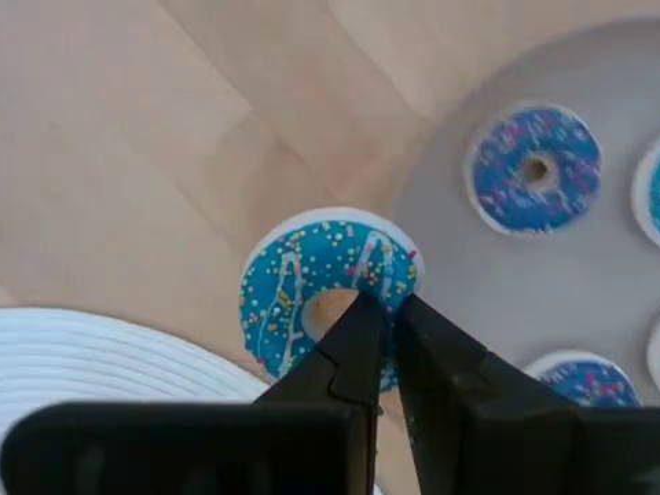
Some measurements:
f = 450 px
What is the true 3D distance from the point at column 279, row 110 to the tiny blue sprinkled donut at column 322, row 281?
About 10.2 cm
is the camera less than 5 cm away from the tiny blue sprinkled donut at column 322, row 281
Nope
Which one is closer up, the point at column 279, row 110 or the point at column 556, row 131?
The point at column 556, row 131
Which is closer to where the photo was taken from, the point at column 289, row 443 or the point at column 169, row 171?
The point at column 289, row 443
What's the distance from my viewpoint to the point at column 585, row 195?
About 15.8 cm
